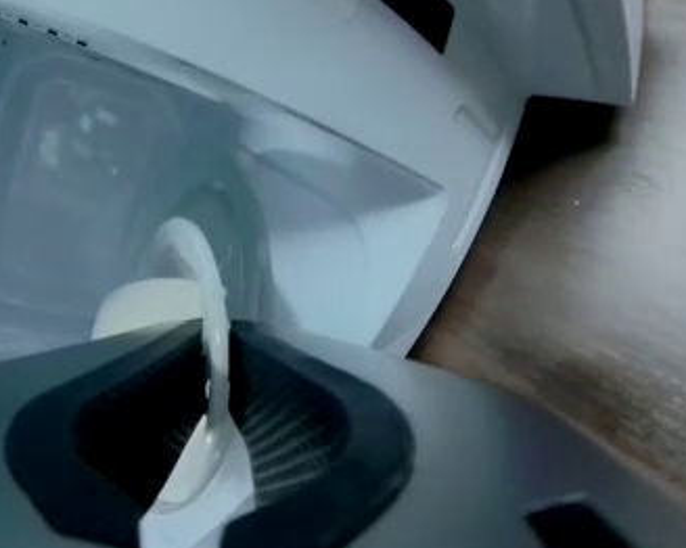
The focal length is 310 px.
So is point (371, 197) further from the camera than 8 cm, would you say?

Yes

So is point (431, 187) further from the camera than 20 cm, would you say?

No

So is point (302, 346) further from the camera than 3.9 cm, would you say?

Yes

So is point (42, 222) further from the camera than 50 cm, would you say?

No

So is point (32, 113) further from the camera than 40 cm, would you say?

No

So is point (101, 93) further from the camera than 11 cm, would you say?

Yes

